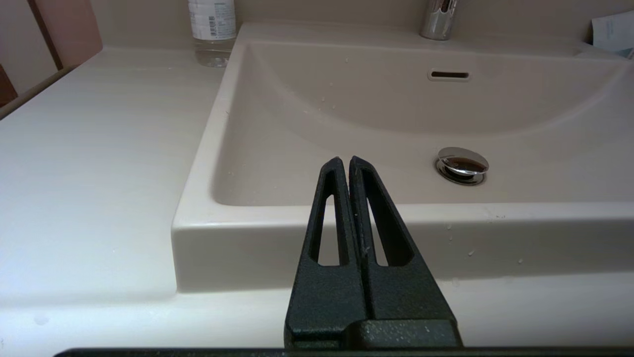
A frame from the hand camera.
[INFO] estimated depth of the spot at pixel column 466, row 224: 7.5 in
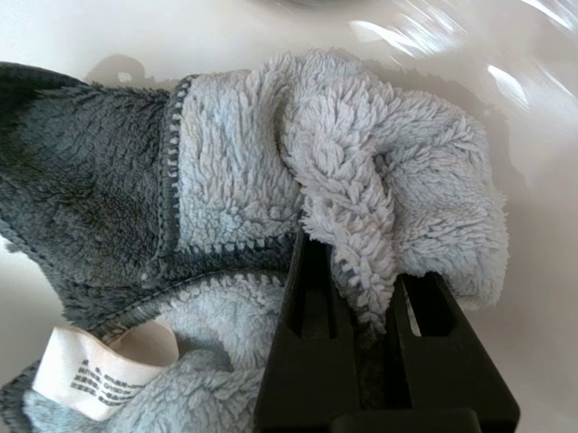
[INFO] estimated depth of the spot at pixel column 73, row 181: 4.8 in
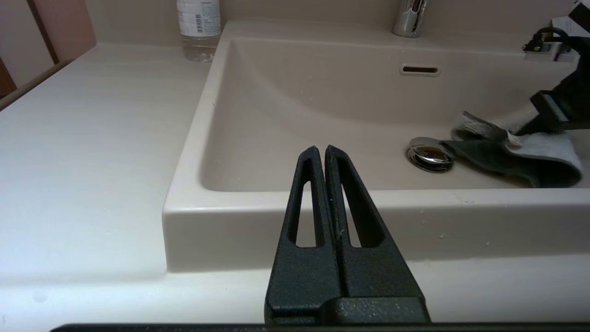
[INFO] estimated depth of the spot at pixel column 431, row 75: 19.3 in
